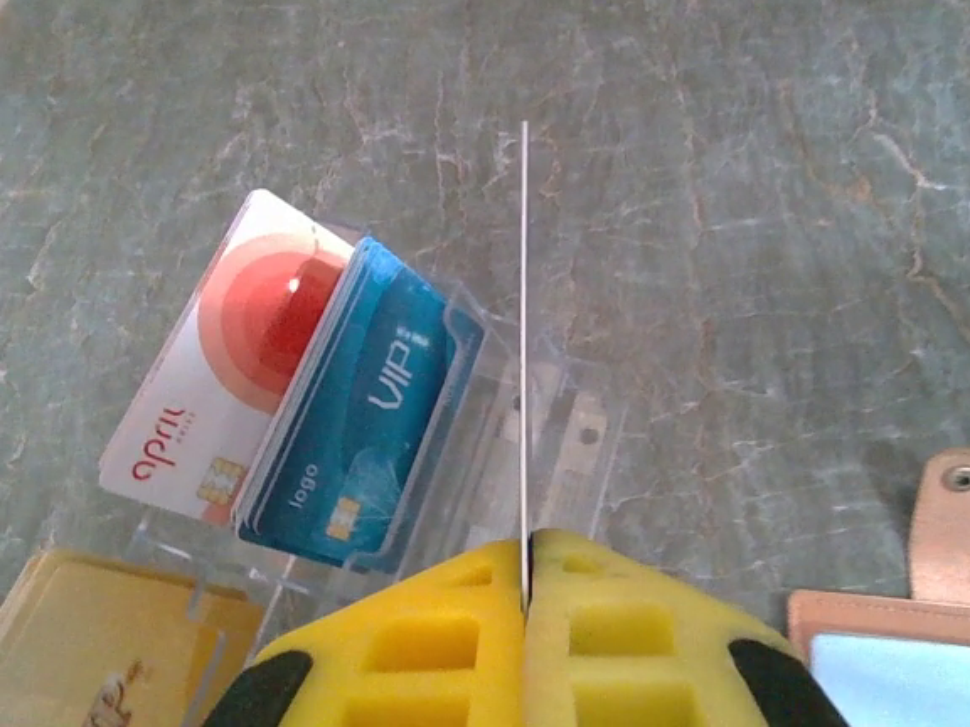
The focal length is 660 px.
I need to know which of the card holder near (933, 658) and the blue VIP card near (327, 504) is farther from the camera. The card holder.
